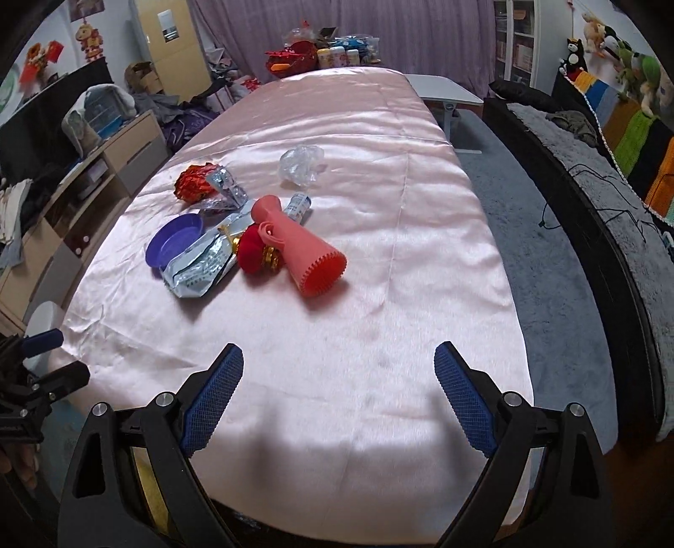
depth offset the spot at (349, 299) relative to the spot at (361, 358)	27 mm
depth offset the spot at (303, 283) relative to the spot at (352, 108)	-244 mm
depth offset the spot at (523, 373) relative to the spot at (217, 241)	-79 mm
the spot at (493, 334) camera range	146 mm
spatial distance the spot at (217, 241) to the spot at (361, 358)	151 mm
